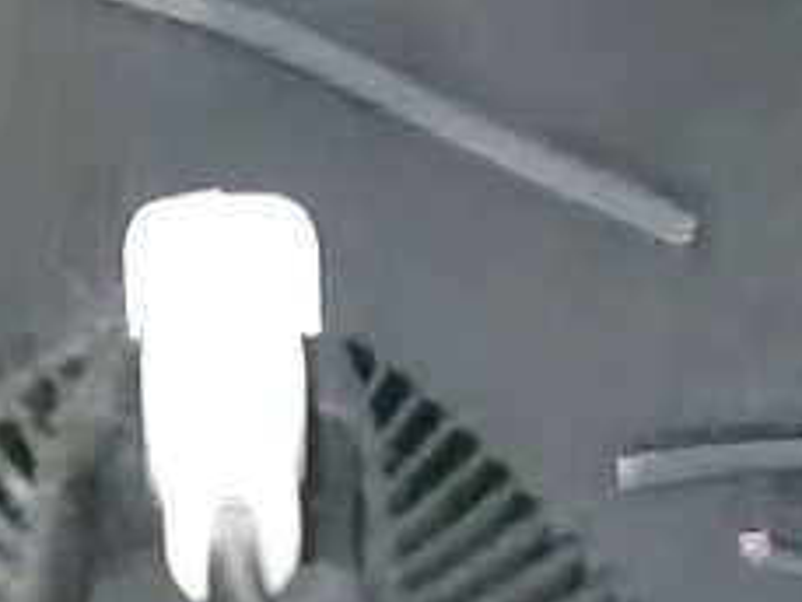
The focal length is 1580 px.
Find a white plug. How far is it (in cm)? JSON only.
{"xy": [222, 281], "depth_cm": 12.7}
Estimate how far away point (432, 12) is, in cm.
21.9
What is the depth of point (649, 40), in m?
0.216
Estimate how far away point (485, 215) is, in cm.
21.7
